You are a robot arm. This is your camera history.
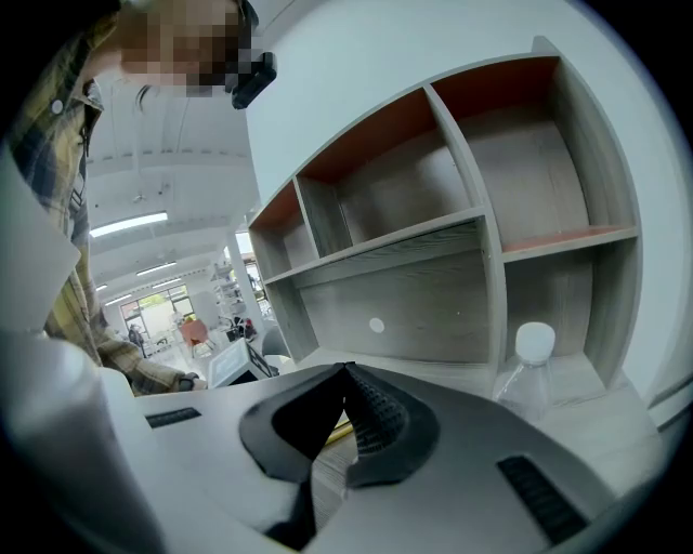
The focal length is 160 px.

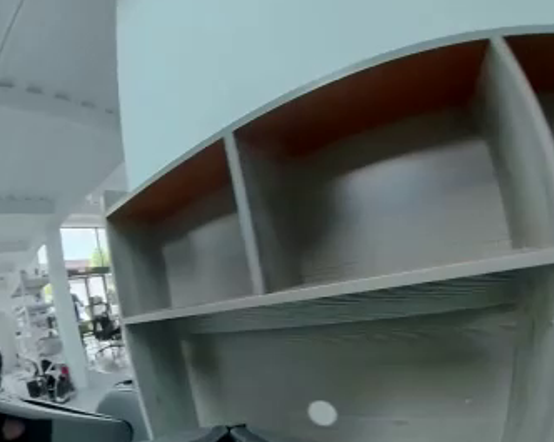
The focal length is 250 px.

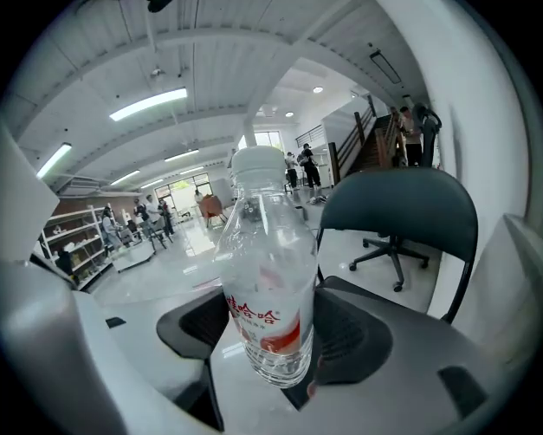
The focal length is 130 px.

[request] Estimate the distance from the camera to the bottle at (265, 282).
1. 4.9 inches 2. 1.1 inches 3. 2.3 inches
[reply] 3
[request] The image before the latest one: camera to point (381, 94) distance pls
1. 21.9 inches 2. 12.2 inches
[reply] 2
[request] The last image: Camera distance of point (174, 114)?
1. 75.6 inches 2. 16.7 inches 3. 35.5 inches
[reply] 1
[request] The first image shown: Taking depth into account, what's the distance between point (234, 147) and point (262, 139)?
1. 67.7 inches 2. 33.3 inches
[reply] 1
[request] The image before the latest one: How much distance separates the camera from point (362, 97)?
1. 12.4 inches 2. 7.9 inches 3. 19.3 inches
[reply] 1
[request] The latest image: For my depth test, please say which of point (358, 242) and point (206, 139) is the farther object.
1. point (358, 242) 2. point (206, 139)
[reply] 2
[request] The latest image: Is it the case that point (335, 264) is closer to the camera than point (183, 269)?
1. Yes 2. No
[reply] 1
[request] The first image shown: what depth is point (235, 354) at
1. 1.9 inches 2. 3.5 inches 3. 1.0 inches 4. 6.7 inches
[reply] 4
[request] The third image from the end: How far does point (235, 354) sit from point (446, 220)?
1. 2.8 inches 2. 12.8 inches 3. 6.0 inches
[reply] 2
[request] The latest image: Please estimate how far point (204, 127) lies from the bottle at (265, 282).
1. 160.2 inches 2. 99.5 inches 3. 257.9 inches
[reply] 1
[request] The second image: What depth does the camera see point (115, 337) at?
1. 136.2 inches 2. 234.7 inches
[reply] 1
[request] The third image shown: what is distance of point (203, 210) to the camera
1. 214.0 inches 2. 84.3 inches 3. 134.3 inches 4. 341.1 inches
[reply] 3
